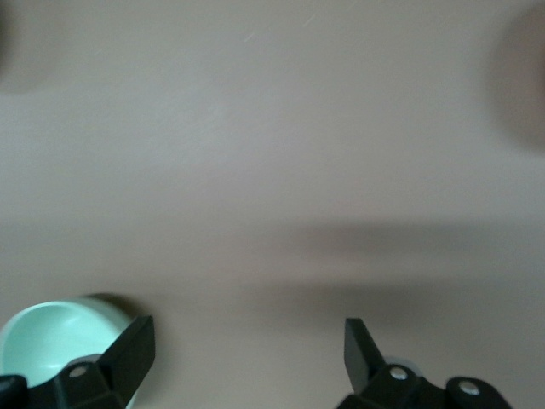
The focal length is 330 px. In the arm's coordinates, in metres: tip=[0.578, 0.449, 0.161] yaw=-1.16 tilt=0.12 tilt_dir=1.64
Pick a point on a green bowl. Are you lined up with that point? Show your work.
Green bowl: at (60, 336)
Where the gripper would land: (281, 253)
Gap right in the picture ≈ -0.228 m
Gap up in the picture ≈ -0.084 m
Picture right, in the arm's axes = (cos(yaw), sin(yaw)) = (cos(-1.16), sin(-1.16)) = (0.399, -0.917)
Picture up, in the arm's axes = (-sin(yaw), cos(yaw)) = (0.917, 0.399)
Move = gap right · picture right + gap up · picture up = -0.228 · (0.399, -0.917) + (-0.084) · (0.917, 0.399) = (-0.168, 0.176) m
Target = tip + move = (0.578, 0.449) + (-0.168, 0.176) = (0.410, 0.625) m
Distance to move = √((-0.168)² + 0.176²) = 0.243 m
Lined up (within 0.02 m)? 0.243 ≥ 0.02, so no
